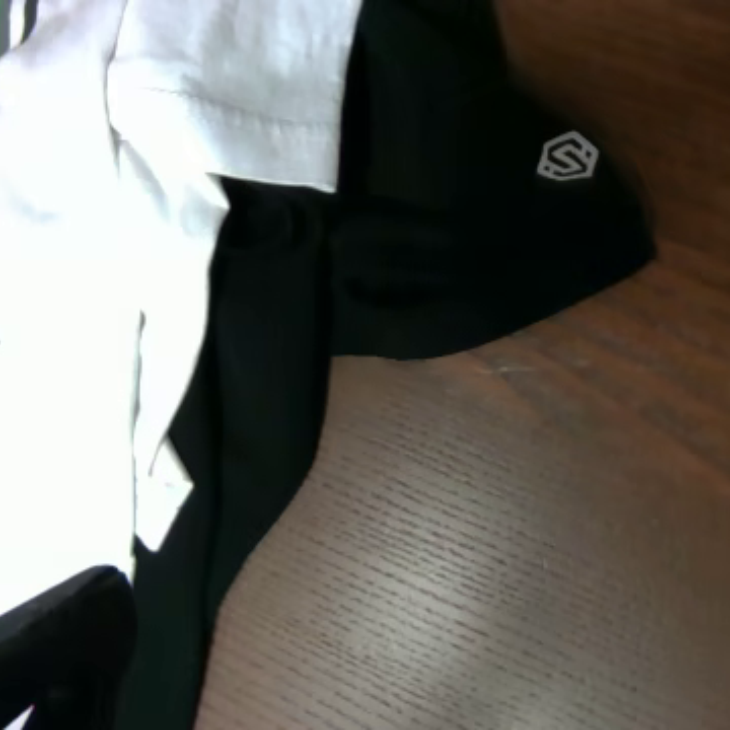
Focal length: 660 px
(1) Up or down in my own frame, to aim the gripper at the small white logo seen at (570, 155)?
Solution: up
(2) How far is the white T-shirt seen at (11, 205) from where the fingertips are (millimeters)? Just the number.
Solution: 209
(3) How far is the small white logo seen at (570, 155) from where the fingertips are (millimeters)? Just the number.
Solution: 154
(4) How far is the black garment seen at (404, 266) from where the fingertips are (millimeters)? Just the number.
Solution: 133
